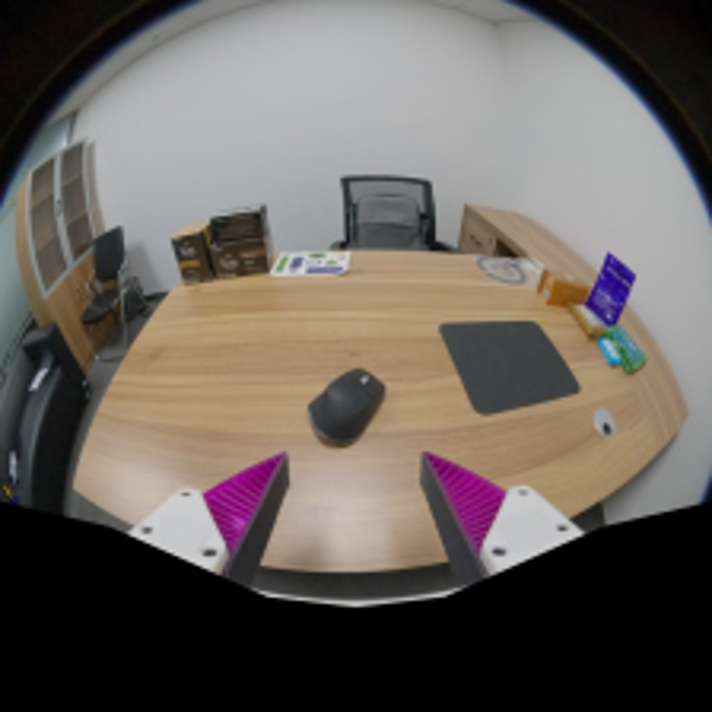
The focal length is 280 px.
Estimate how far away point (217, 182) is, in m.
1.433
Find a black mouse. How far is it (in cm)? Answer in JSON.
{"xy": [341, 414], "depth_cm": 33.1}
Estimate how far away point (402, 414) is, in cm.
37.7
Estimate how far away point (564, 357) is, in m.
0.456
